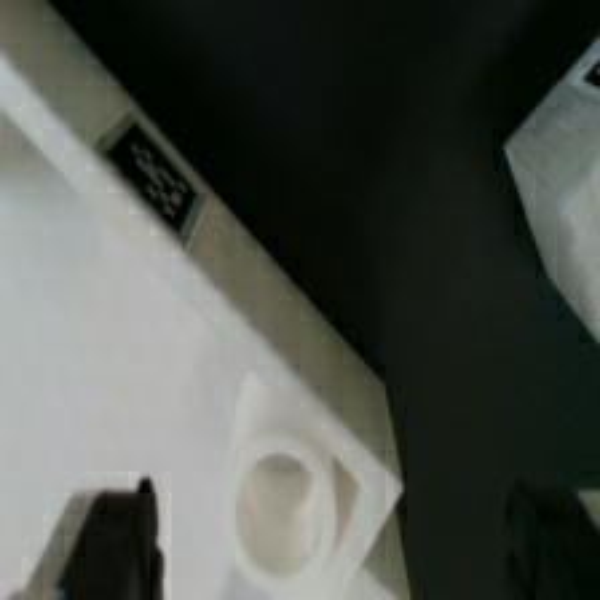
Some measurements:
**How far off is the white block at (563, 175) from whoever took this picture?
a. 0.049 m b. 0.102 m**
b

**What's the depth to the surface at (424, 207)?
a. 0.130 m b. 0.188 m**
a

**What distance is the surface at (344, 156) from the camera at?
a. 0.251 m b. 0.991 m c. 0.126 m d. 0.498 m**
c

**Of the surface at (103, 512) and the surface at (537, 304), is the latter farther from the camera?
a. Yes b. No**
a

